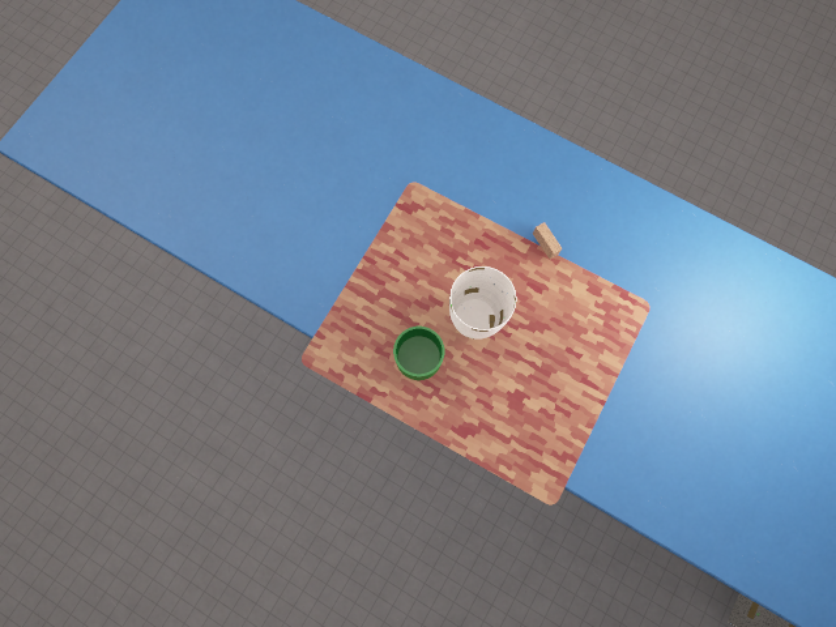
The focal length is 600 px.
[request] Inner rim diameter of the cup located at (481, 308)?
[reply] 96 mm.
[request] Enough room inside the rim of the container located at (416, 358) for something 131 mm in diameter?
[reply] No.
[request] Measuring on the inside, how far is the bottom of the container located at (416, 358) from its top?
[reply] 50 mm.
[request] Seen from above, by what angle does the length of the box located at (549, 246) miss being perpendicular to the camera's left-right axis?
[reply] 31 degrees.
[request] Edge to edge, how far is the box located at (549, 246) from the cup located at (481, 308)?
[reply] 126 mm.
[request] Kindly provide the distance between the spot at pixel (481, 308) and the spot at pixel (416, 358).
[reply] 140 mm.
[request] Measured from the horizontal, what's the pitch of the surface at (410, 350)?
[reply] 0 degrees.
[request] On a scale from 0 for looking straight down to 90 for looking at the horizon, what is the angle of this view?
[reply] 14 degrees.
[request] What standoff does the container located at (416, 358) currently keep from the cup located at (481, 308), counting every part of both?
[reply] 30 mm.
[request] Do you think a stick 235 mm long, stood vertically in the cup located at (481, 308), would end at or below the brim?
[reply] No.
